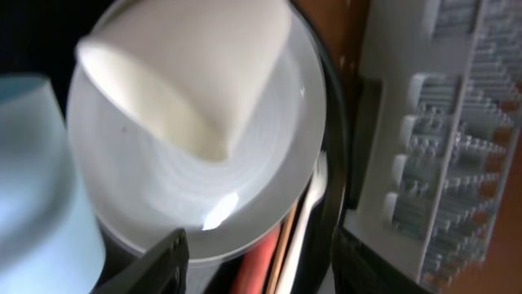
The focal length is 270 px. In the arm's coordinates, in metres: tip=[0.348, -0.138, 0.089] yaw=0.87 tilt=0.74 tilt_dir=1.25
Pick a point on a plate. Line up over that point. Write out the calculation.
Plate: at (133, 167)
Spot straight below the gripper: (161, 176)
Error right in the picture ≈ -0.016 m
Error up in the picture ≈ 0.008 m
Picture right, in the arm's axes = (cos(yaw), sin(yaw)) = (cos(0.87), sin(0.87)) = (0.645, 0.764)
Picture up, in the arm's axes = (-sin(yaw), cos(yaw)) = (-0.764, 0.645)
Move = error right × picture right + error up × picture up = -0.016 × (0.645, 0.764) + 0.008 × (-0.764, 0.645) = (-0.016, -0.007) m
New position = tip + move = (0.348, -0.138) + (-0.016, -0.007) = (0.332, -0.145) m
Distance to move = √((-0.016)² + (-0.007)²) = 0.017 m
Lined up to begin with (within 0.02 m)? 0.017 < 0.02, so yes
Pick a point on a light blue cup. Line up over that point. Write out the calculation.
Light blue cup: at (51, 243)
Spot straight below the gripper: (161, 176)
Error right in the picture ≈ -0.057 m
Error up in the picture ≈ 0.000 m
Picture right, in the arm's axes = (cos(yaw), sin(yaw)) = (cos(0.87), sin(0.87)) = (0.645, 0.764)
Picture up, in the arm's axes = (-sin(yaw), cos(yaw)) = (-0.764, 0.645)
Move = error right × picture right + error up × picture up = -0.057 × (0.645, 0.764) + 0.000 × (-0.764, 0.645) = (-0.037, -0.044) m
New position = tip + move = (0.348, -0.138) + (-0.037, -0.044) = (0.311, -0.182) m
Distance to move = √((-0.037)² + (-0.044)²) = 0.057 m
Lined up to begin with (within 0.02 m)? 0.057 ≥ 0.02, so no
